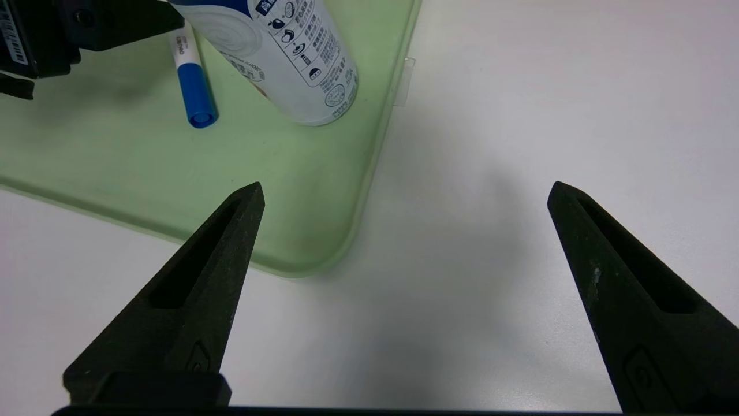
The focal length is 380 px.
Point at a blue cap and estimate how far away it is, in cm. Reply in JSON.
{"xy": [193, 84], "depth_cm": 22.9}
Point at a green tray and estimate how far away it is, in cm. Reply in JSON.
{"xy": [106, 155], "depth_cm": 25.2}
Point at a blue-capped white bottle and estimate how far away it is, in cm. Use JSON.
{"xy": [275, 36], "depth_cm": 14.1}
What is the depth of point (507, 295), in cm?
18.1
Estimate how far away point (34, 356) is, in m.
0.236
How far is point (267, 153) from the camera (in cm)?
22.4
